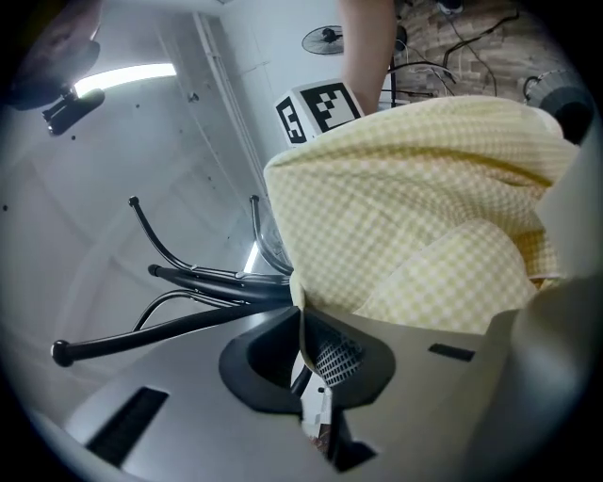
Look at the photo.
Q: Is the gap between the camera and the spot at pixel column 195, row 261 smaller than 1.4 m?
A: no
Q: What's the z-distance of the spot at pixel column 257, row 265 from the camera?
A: 3.59 m
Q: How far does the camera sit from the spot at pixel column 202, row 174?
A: 2.33 m
